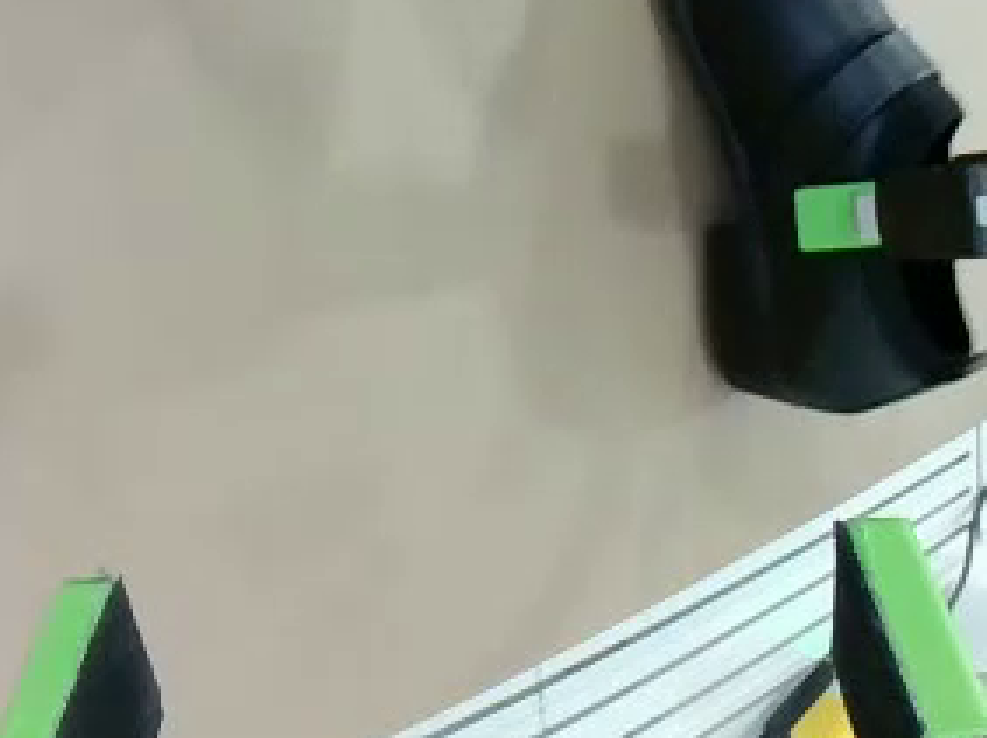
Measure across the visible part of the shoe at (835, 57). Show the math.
Physical span ~ 8.6 cm
Endpoints: (695, 78), (917, 45)
Span in the image = sqrt((917 - 695)**2 + (78 - 45)**2) = 224 px
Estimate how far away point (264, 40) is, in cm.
37.4
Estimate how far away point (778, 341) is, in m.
0.477
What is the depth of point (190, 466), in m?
0.362
